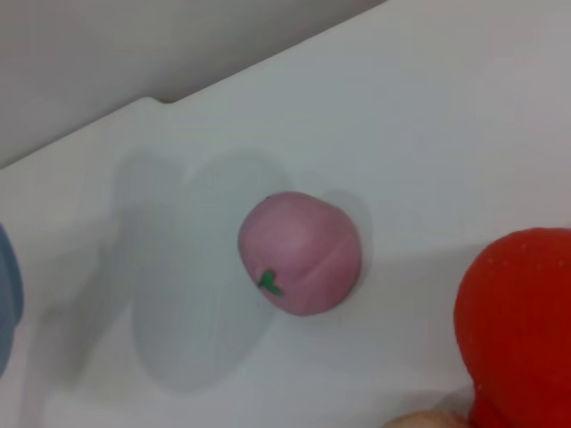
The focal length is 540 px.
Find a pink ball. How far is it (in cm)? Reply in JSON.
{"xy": [298, 241], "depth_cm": 24.2}
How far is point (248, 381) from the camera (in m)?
0.291
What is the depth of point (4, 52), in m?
0.451
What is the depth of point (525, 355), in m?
0.145
